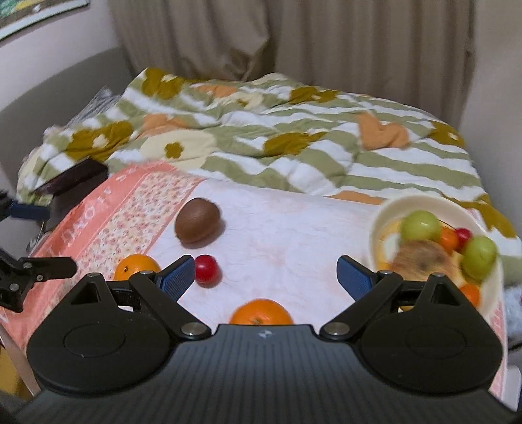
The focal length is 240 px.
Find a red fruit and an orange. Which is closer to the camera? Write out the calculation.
Red fruit: pixel (207, 268), depth: about 24.6 cm
Orange: pixel (260, 311), depth: about 19.0 cm
Compare the depths: 19.0 < 24.6
Closer: orange
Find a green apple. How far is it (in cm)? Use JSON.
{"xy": [421, 224], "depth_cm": 22.9}
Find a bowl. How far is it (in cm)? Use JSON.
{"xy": [443, 208], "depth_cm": 27.6}
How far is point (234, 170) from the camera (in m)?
0.69
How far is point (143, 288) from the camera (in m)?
0.08
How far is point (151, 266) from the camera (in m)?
0.23
